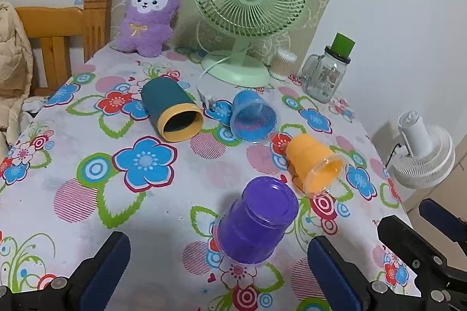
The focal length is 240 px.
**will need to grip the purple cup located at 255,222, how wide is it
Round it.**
Around 6 cm across.

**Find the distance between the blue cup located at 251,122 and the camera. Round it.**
Around 40 cm.

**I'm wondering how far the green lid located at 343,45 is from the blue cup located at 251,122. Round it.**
Around 33 cm.

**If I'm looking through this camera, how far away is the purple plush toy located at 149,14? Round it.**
Looks like 44 cm.

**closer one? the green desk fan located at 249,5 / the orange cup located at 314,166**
It's the orange cup.

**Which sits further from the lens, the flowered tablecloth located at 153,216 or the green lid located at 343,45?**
The green lid is further.

